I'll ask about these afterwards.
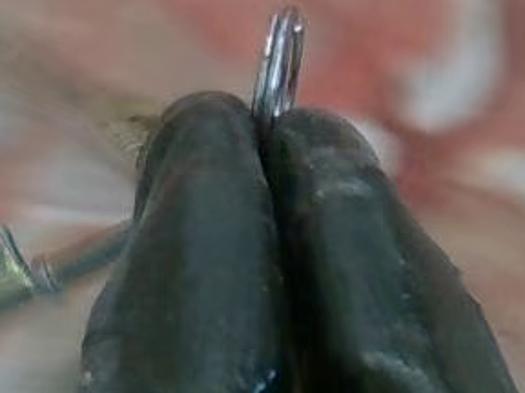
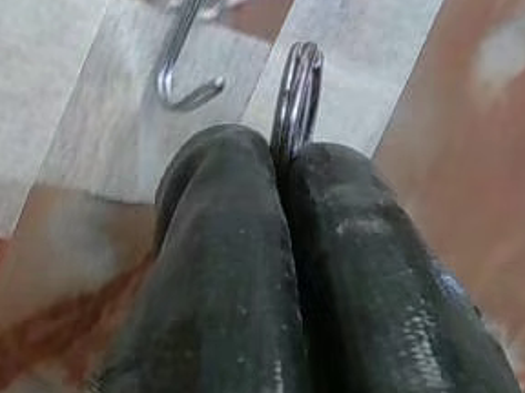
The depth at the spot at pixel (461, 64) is seventeen centimetres.
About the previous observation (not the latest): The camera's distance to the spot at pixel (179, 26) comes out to seventeen centimetres.
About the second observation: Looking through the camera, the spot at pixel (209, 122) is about thirteen centimetres away.
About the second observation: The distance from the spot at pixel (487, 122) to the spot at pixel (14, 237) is twelve centimetres.
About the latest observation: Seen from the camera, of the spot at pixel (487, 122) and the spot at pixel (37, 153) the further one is the spot at pixel (487, 122).
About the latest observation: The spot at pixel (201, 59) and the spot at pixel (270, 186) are four centimetres apart.
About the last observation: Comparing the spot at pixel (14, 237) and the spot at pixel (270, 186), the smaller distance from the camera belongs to the spot at pixel (270, 186).
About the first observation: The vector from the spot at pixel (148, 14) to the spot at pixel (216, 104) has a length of eight centimetres.
